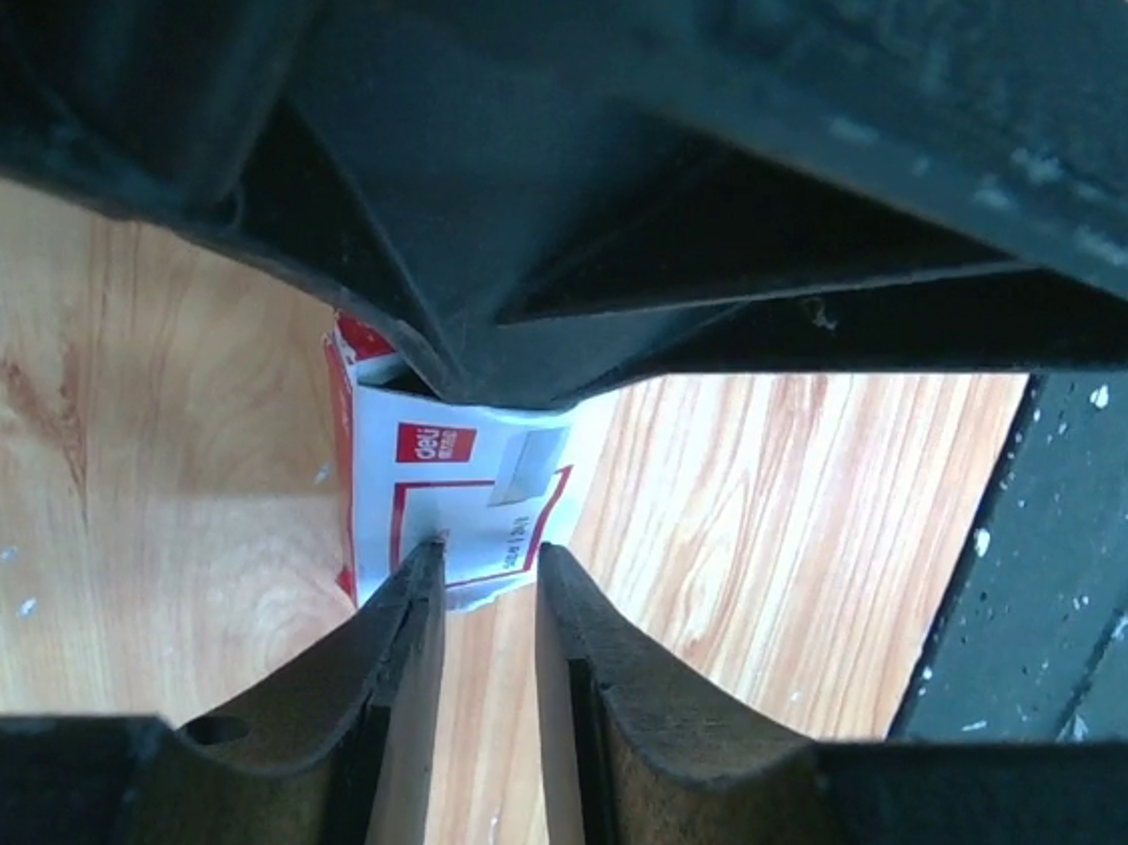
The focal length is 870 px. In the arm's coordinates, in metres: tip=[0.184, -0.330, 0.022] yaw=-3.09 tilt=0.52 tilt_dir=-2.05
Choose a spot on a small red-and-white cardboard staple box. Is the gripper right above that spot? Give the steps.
Small red-and-white cardboard staple box: at (469, 473)
Where the gripper would land: (486, 551)
Error right in the picture ≈ -0.008 m
Error up in the picture ≈ 0.024 m
Picture right, in the arm's axes = (cos(yaw), sin(yaw)) = (cos(-3.09), sin(-3.09)) = (-0.999, -0.052)
Picture up, in the arm's axes = (-sin(yaw), cos(yaw)) = (0.052, -0.999)
Move = error right × picture right + error up × picture up = -0.008 × (-0.999, -0.052) + 0.024 × (0.052, -0.999) = (0.009, -0.024) m
New position = tip + move = (0.184, -0.330) + (0.009, -0.024) = (0.193, -0.354) m
Length of the move = √(0.009² + (-0.024)²) = 0.026 m
Lined up (within 0.02 m)? 0.026 ≥ 0.02, so no
